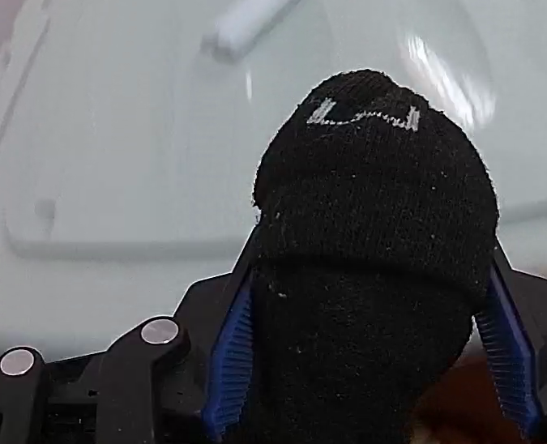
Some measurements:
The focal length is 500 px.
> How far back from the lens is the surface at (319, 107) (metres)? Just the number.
0.097
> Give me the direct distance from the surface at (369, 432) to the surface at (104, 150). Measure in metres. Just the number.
0.281
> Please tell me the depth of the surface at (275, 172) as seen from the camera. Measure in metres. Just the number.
0.096
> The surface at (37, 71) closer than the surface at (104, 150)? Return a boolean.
false
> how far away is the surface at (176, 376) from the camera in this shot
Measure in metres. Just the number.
0.078
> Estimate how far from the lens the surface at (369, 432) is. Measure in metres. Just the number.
0.095
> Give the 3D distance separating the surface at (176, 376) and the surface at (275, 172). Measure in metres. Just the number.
0.043
